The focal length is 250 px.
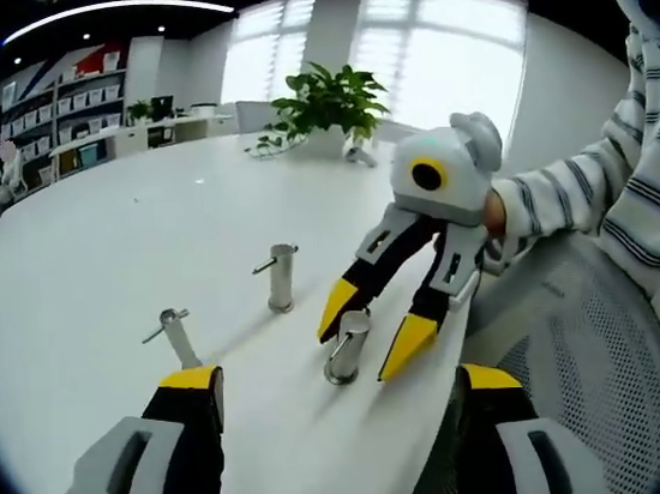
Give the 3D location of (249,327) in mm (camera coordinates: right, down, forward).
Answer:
(-73, 72, 211)

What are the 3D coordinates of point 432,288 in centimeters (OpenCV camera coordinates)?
(6.9, 2.7, 15.9)

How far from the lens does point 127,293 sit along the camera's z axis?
207 millimetres

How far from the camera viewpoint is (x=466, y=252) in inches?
6.46

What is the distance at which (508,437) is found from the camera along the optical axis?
4.6 centimetres

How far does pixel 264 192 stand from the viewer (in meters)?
0.496

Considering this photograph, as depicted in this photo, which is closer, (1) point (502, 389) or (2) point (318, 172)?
(1) point (502, 389)

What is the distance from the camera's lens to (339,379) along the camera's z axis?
17.4 cm

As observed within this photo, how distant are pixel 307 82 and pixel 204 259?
2.456 feet

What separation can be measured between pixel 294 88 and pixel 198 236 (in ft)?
2.479

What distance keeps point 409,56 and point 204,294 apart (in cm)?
269.1

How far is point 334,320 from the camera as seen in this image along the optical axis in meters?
0.179

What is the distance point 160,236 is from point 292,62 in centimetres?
327.5

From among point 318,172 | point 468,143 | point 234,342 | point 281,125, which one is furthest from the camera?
point 281,125

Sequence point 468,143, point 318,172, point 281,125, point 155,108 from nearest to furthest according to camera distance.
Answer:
point 468,143, point 318,172, point 281,125, point 155,108

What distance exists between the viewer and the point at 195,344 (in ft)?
0.596

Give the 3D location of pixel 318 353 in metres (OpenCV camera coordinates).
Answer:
(-0.010, 0.089, 0.200)

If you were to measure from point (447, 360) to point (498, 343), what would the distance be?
10.7 centimetres

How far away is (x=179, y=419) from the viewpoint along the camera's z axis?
60 mm

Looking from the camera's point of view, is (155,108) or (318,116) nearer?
(318,116)

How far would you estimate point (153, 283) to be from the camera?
0.753ft

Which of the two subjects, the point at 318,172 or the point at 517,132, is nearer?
the point at 318,172

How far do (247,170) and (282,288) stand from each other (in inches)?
19.36
